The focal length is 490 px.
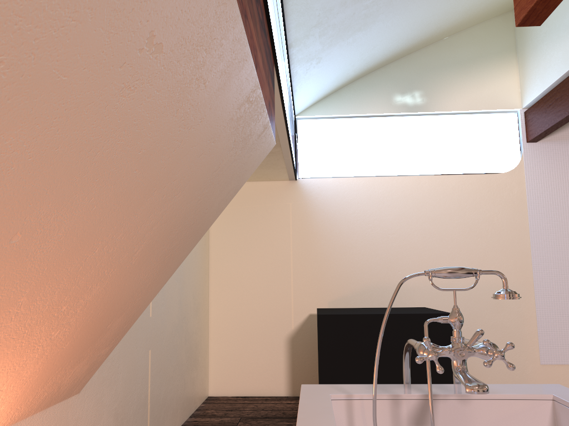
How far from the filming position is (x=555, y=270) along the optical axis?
4.25m

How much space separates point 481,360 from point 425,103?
2.34 metres

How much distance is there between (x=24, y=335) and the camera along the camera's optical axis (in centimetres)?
118

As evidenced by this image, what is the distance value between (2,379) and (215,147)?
0.83m

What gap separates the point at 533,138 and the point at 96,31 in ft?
14.2

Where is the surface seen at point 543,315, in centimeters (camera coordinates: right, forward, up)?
(222, 422, -71)

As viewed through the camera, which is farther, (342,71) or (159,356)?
(342,71)

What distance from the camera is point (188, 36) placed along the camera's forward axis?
0.95 m

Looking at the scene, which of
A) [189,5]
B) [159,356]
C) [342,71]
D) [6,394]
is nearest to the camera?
[189,5]

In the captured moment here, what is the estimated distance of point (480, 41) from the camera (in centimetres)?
461

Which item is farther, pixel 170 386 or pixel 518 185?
pixel 518 185

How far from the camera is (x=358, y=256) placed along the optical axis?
4.36 meters

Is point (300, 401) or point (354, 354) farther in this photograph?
point (354, 354)

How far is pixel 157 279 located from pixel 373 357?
182 centimetres

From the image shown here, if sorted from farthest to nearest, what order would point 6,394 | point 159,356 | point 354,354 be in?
point 354,354
point 159,356
point 6,394

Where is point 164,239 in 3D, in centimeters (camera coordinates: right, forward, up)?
(-39, 161, -2)

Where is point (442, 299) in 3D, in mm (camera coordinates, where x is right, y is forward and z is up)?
(1375, 4282, -585)

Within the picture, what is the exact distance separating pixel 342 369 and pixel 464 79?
2.97 meters

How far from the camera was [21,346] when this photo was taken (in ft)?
3.96

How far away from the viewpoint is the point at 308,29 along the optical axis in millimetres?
3214

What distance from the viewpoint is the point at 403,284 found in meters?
4.31

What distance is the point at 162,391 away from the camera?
3043 millimetres

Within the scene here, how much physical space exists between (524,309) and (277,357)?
2173mm
